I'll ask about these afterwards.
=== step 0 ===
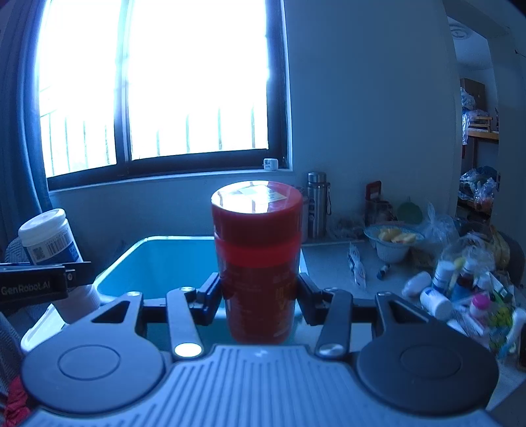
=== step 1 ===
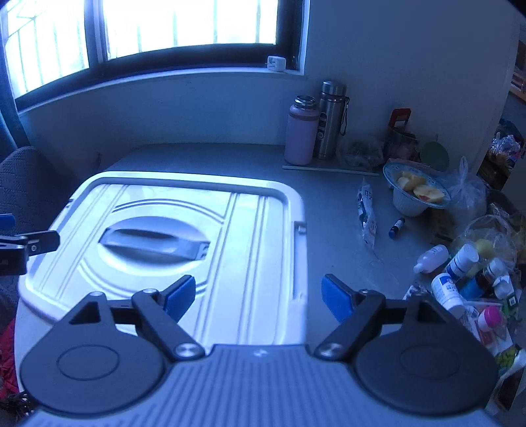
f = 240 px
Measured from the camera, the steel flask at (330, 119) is 60.2 centimetres away.
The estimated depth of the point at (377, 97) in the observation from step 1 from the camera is 58.6 centimetres.
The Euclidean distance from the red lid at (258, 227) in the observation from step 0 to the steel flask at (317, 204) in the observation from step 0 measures 76.3 centimetres.
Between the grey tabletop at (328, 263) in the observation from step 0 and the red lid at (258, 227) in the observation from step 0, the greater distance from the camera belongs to the grey tabletop.
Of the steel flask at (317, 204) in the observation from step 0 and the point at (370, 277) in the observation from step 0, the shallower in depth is the point at (370, 277) in the observation from step 0.
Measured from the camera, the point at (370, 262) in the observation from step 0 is 66.8 centimetres away.
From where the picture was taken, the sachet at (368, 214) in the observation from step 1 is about 48.4 centimetres away.
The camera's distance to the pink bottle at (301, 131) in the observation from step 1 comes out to 58.8 centimetres.
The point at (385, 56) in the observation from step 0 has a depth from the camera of 70.3 centimetres.
